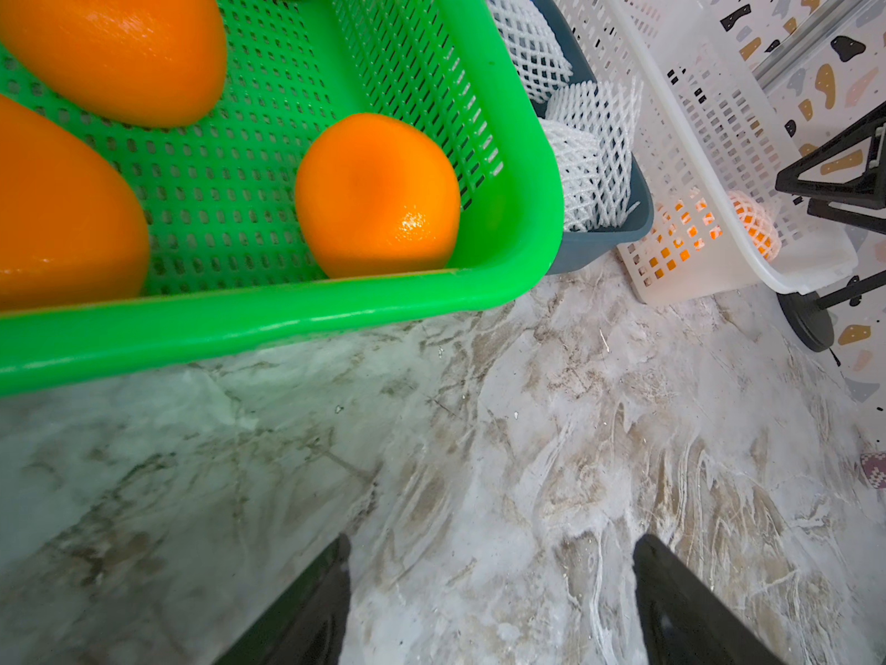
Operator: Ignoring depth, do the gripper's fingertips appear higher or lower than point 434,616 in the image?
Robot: higher
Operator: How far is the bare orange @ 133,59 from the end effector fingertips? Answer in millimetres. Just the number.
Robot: 202
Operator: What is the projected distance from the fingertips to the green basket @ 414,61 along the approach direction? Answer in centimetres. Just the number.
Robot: 17.3
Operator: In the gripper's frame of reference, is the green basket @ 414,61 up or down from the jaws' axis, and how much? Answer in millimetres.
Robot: up by 124
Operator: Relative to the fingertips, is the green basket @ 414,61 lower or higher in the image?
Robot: higher
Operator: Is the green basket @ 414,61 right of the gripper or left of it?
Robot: left
